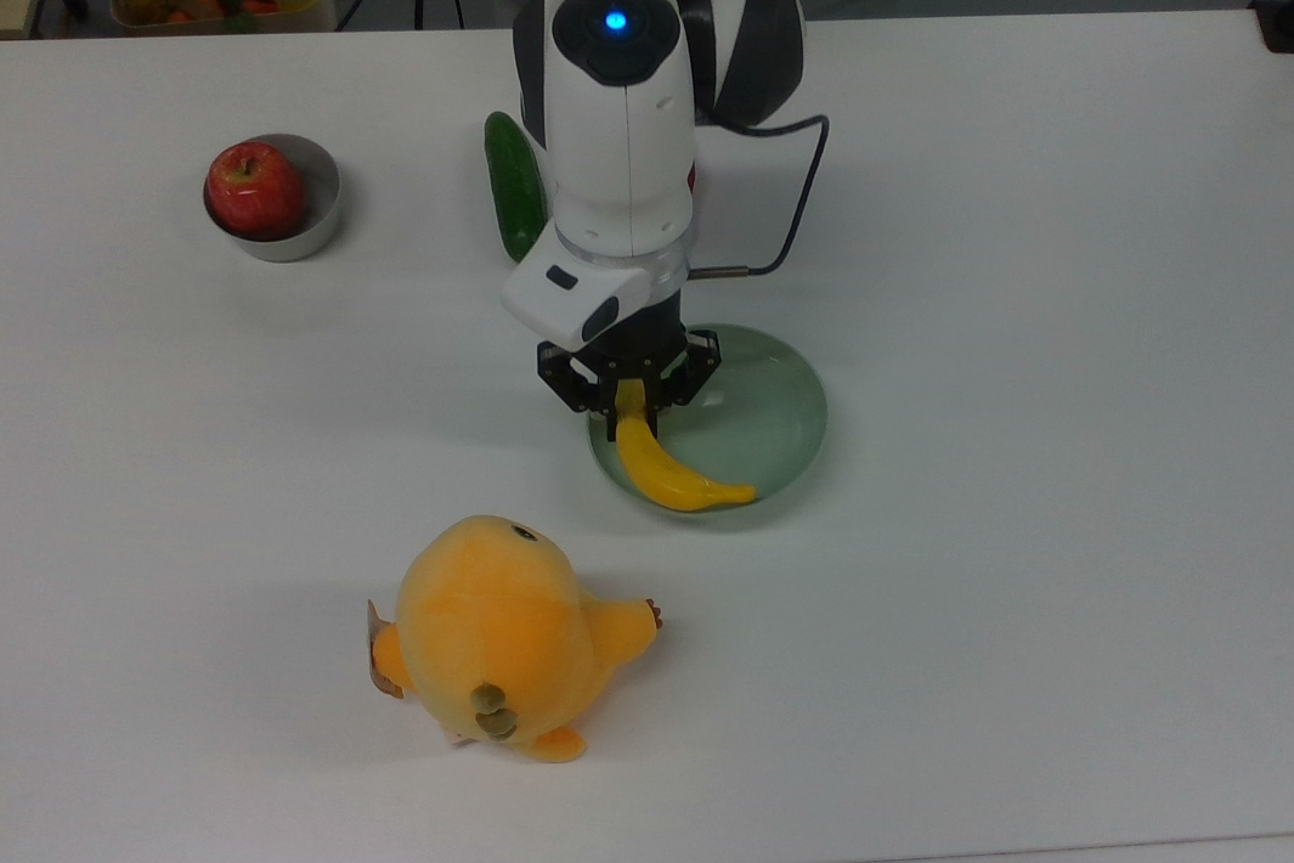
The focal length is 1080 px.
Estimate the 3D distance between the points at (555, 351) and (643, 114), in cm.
24.0
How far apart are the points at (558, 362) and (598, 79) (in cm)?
26.0
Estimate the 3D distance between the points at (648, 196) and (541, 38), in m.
0.118
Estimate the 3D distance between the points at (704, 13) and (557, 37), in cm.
11.6
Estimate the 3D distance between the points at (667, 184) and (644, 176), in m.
0.019
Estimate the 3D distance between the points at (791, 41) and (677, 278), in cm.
16.0
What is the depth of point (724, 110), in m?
0.683
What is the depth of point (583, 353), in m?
0.769
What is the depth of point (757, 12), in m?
0.650
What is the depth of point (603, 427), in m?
0.847
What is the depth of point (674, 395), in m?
0.815
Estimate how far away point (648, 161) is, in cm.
60.1
